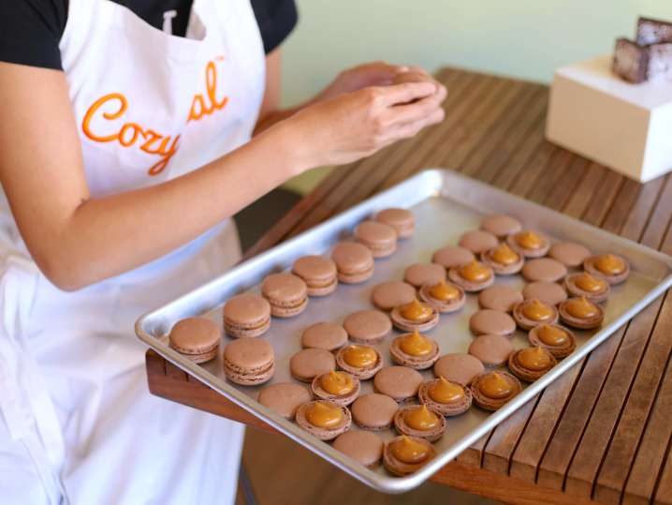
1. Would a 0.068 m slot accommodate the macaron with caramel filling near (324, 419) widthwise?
yes
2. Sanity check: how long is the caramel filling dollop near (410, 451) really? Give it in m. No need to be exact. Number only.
0.03
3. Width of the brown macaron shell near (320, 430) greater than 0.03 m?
yes
